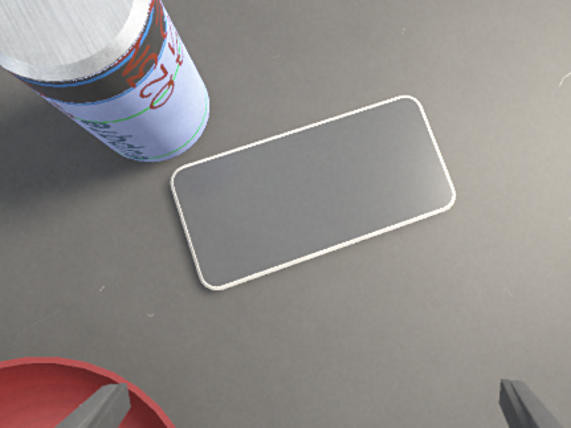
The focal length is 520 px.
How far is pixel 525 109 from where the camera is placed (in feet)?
1.021

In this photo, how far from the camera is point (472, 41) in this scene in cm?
32.1

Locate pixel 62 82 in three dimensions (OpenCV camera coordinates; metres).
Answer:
(-0.081, -0.048, 0.205)

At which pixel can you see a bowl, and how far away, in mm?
(5, 419), 291 mm

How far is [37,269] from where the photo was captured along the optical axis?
31.3cm

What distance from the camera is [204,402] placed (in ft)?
0.969

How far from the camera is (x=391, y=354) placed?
29.3 cm

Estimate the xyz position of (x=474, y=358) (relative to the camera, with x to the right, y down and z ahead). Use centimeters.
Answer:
(10.9, 8.3, 28.9)

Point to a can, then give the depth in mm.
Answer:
[89,37], 201 mm

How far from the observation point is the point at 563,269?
0.964 ft

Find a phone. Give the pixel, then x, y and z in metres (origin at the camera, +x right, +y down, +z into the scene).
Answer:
(310, 191), at (0.015, -0.013, 0.303)

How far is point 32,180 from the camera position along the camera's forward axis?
322 mm

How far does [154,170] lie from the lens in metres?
0.319
